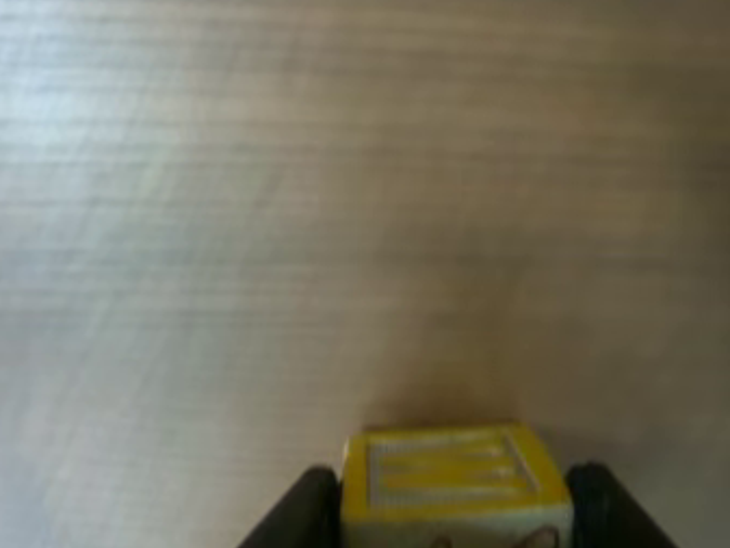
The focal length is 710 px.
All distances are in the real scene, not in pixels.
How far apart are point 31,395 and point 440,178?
7.4 centimetres

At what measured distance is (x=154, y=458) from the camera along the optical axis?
121 millimetres

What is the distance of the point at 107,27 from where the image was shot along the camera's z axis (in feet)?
0.348

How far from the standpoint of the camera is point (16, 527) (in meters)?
0.125

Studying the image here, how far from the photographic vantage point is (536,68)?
10.2 cm

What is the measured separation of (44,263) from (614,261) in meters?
0.088

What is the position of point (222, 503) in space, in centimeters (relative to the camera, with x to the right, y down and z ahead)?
(-2.3, 3.8, 12.1)

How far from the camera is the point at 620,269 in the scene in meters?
0.107

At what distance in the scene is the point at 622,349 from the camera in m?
0.110

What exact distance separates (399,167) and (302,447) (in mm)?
48

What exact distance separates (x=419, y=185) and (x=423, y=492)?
4.5 cm

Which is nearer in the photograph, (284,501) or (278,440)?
(284,501)

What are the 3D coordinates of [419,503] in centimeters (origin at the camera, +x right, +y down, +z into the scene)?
(0.7, 2.7, 8.4)

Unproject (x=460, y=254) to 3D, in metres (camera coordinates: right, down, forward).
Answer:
(0.015, -0.003, 0.109)

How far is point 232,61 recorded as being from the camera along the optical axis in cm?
10.6

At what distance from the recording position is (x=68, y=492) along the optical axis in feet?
0.404

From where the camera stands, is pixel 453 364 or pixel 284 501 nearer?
pixel 284 501

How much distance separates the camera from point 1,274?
11.6 centimetres

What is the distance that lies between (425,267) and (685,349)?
0.146 feet

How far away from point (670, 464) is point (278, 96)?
0.286 ft
